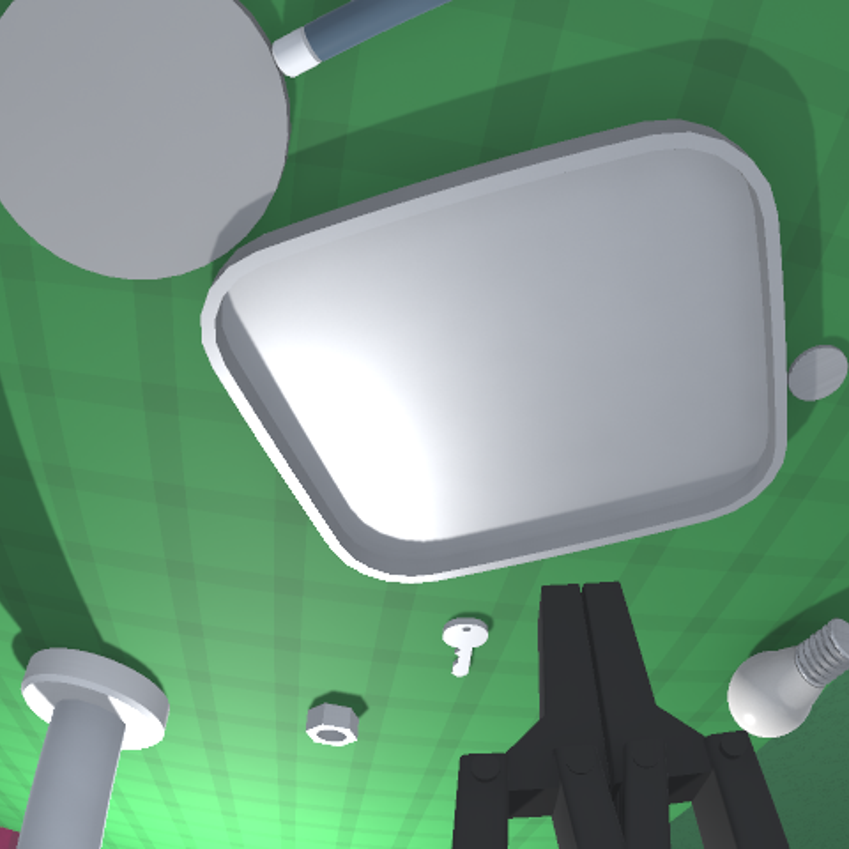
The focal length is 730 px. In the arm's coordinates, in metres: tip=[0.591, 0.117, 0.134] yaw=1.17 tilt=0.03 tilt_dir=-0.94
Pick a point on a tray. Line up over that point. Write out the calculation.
Tray: at (519, 352)
Spot straight below the gripper: (534, 326)
Offset right in the picture ~ -0.004 m
Offset up in the picture ~ -0.010 m
Picture right, in the arm's axes = (cos(yaw), sin(yaw)) = (cos(1.17), sin(1.17)) = (0.390, 0.921)
Picture up, in the arm's axes = (-sin(yaw), cos(yaw)) = (-0.921, 0.390)
Move = offset right * picture right + offset up * picture up = -0.004 * (0.390, 0.921) + (-0.010) * (-0.921, 0.390) = (0.008, -0.008) m
New position = tip + move = (0.591, 0.117) + (0.008, -0.008) = (0.599, 0.109) m
Distance to move = sqrt(0.008**2 + (-0.008)**2) = 0.011 m
Lined up before moving (within 0.02 m)? 0.011 < 0.02, so yes
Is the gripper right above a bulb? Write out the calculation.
Bulb: at (791, 680)
Spot straight below the gripper: (534, 326)
Offset right in the picture ~ 0.134 m
Offset up in the picture ~ -0.184 m
Picture right, in the arm's axes = (cos(yaw), sin(yaw)) = (cos(1.17), sin(1.17)) = (0.390, 0.921)
Picture up, in the arm's axes = (-sin(yaw), cos(yaw)) = (-0.921, 0.390)
Move = offset right * picture right + offset up * picture up = 0.134 * (0.390, 0.921) + (-0.184) * (-0.921, 0.390) = (0.222, 0.052) m
New position = tip + move = (0.591, 0.117) + (0.222, 0.052) = (0.813, 0.169) m
Distance to move = sqrt(0.222**2 + 0.052**2) = 0.228 m
Lined up (within 0.02 m)? 0.228 >= 0.02, so no
